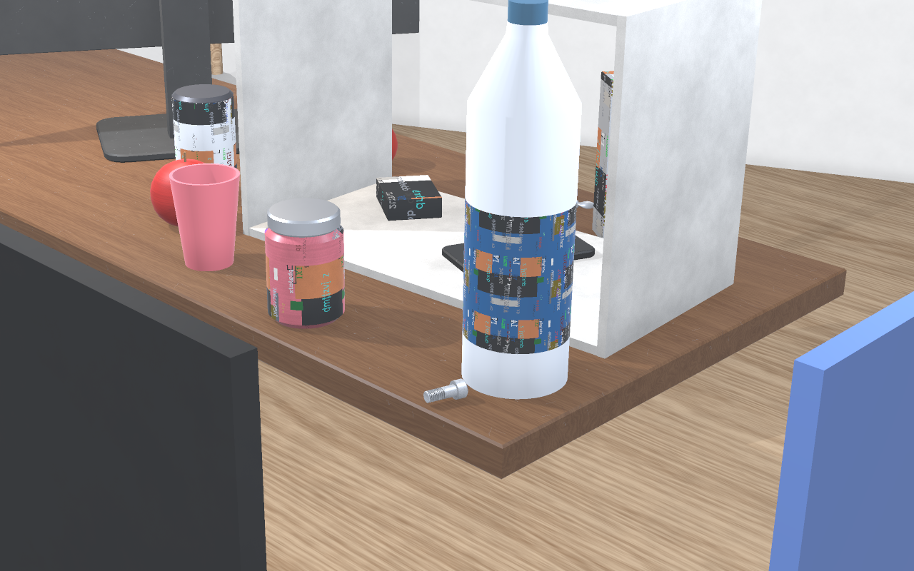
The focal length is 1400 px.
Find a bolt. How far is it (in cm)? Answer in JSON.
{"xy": [448, 392], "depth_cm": 110.8}
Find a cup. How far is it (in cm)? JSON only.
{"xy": [206, 213], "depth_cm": 132.9}
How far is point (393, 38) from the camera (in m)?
4.07
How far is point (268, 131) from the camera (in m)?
1.43
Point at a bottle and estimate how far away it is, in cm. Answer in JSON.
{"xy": [520, 213], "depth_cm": 106.0}
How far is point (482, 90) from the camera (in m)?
1.05
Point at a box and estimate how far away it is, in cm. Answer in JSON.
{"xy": [408, 198], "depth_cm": 147.0}
